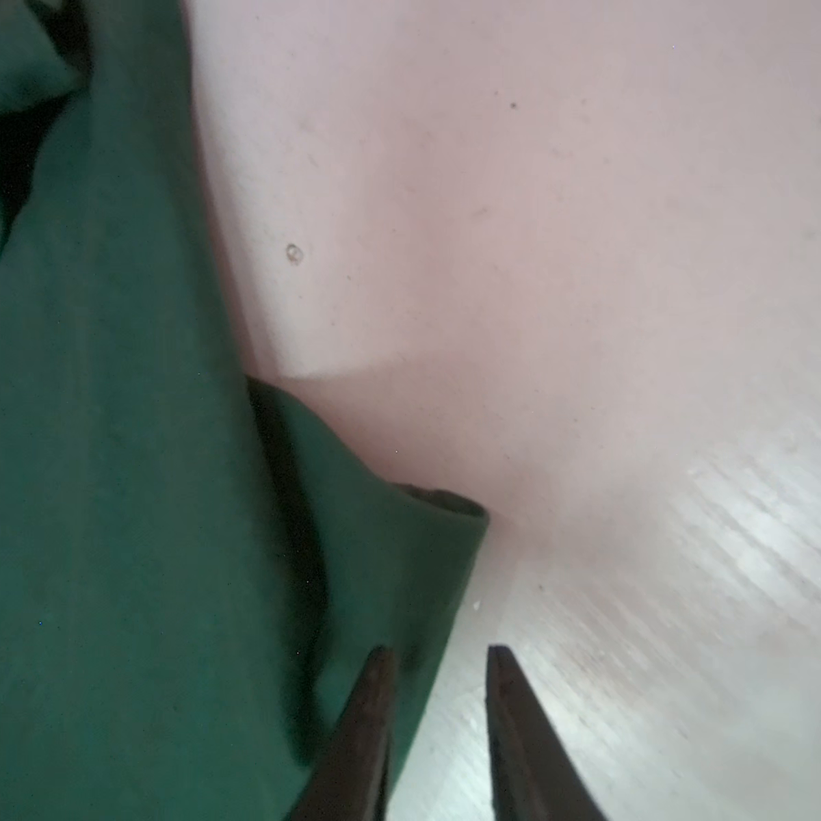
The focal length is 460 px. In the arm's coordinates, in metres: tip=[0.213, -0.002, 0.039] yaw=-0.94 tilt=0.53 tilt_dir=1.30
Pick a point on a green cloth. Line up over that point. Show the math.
Green cloth: pixel (115, 568)
Spot straight below the gripper: (465, 610)
Error right in the picture ≈ -0.098 m
Error up in the picture ≈ 0.006 m
Picture right, in the arm's axes = (cos(yaw), sin(yaw)) = (cos(-0.94), sin(-0.94)) = (0.590, -0.808)
Picture up, in the arm's axes = (-sin(yaw), cos(yaw)) = (0.808, 0.590)
Move = error right * picture right + error up * picture up = -0.098 * (0.590, -0.808) + 0.006 * (0.808, 0.590) = (-0.053, 0.083) m
New position = tip + move = (0.213, -0.002) + (-0.053, 0.083) = (0.160, 0.081) m
Distance to move = sqrt((-0.053)^2 + 0.083^2) = 0.098 m
Already lined up (within 0.02 m)? 0.098 >= 0.02, so no
